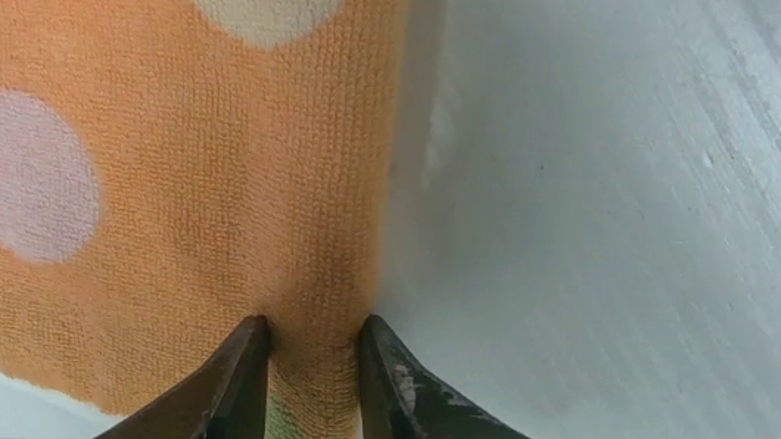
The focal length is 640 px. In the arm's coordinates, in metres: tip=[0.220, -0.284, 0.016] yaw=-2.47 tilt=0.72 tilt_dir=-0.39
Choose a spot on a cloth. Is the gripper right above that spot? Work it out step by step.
Cloth: pixel (39, 97)
Going straight down, the gripper lands at: (312, 330)
Offset right in the picture ≈ -0.071 m
Offset up in the picture ≈ 0.052 m
Picture right, in the arm's axes = (cos(yaw), sin(yaw)) = (cos(-2.47), sin(-2.47)) = (-0.783, -0.622)
Picture up, in the arm's axes = (-sin(yaw), cos(yaw)) = (0.622, -0.783)
Move = offset right × picture right + offset up × picture up = -0.071 × (-0.783, -0.622) + 0.052 × (0.622, -0.783) = (0.088, 0.003) m
Target = tip + move = (0.220, -0.284) + (0.088, 0.003) = (0.308, -0.281) m
Length of the move = √(0.088² + 0.003²) = 0.088 m
Lined up (within 0.02 m)? 0.088 ≥ 0.02, so no
